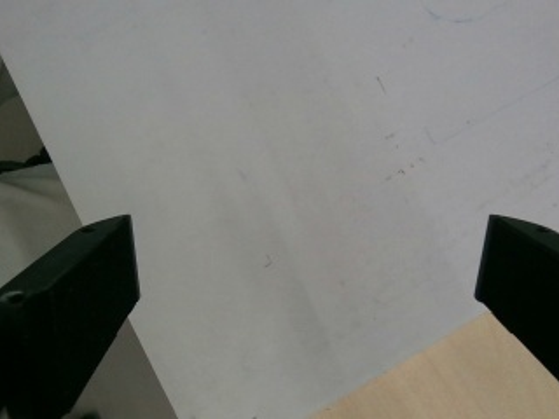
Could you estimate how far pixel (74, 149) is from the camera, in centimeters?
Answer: Approximately 26.1 centimeters.
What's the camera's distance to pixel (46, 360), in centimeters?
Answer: Approximately 6.2 centimeters.
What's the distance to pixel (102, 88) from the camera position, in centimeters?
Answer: Approximately 26.7 centimeters.
